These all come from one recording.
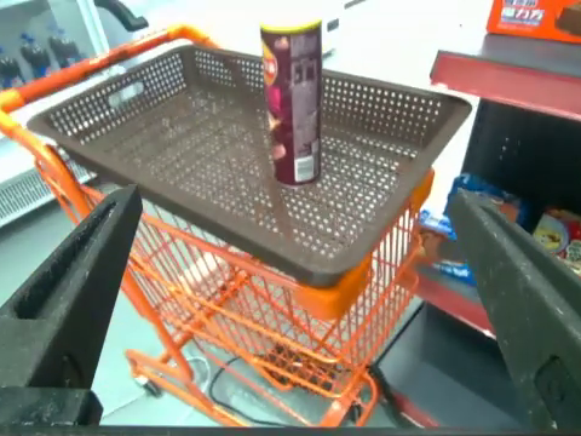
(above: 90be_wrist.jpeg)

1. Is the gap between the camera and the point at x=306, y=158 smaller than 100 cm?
yes
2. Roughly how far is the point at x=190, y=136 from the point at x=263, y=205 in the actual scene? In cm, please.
19.3 cm
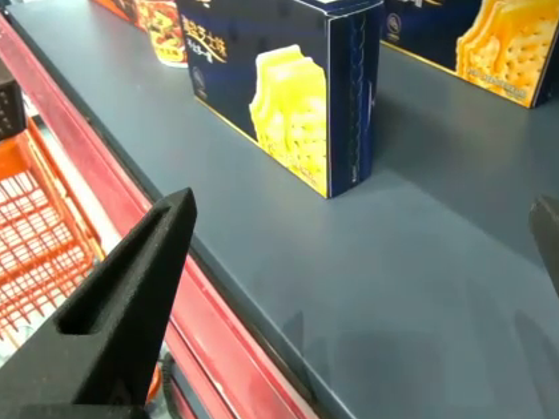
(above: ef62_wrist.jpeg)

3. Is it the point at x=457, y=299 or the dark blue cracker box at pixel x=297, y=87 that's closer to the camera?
the point at x=457, y=299
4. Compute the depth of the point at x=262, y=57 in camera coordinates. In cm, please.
26.2 cm
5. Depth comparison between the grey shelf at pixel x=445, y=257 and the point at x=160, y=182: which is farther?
the point at x=160, y=182
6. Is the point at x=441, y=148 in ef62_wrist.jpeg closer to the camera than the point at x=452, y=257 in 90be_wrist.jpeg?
yes
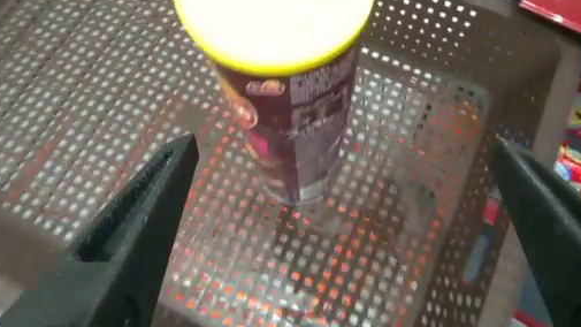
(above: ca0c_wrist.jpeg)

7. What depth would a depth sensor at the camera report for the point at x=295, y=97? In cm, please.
14.9 cm
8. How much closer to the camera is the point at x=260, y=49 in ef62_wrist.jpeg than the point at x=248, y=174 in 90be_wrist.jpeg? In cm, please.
30.5 cm
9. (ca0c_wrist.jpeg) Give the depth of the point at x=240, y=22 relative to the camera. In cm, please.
13.3 cm
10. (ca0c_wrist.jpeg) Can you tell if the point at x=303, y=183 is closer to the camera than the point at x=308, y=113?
no
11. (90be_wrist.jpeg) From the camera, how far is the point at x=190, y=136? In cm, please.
61.7 cm
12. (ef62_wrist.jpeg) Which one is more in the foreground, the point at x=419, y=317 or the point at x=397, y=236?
the point at x=419, y=317
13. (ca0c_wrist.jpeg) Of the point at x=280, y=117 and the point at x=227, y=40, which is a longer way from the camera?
the point at x=280, y=117
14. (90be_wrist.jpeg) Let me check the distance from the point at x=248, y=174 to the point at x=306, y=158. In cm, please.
10.0 cm
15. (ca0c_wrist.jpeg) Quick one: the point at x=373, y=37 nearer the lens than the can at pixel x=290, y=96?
no
